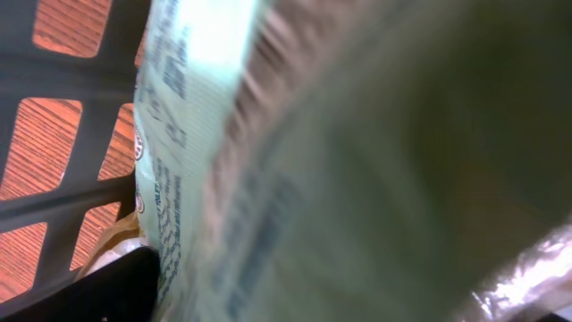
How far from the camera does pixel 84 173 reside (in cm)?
7.7

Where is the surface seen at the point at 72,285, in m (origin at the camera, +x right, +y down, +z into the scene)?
(-0.049, 0.028, 0.065)

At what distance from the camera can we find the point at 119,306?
7.4 cm

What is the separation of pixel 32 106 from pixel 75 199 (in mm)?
120

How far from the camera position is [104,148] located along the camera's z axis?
0.256ft

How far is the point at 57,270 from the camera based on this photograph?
8.6cm

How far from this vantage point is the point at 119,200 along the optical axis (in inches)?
3.59

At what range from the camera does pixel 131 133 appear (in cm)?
8.3

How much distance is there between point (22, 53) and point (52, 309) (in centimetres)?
4.9

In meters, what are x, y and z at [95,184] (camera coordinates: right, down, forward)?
(-0.054, 0.007, 0.082)

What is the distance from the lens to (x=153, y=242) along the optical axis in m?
0.079

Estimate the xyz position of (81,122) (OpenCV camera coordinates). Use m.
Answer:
(-0.050, -0.010, 0.070)

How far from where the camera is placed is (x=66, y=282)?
0.299ft

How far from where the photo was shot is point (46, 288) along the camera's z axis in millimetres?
86
